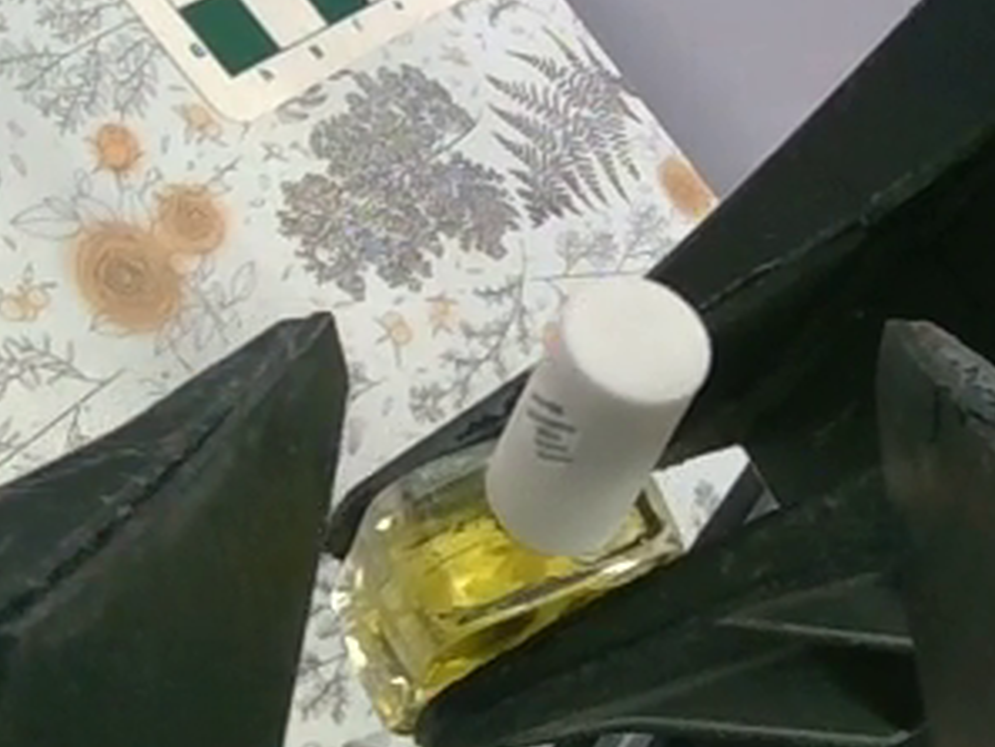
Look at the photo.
the bottle located at (520, 524) range from camera: 16 cm
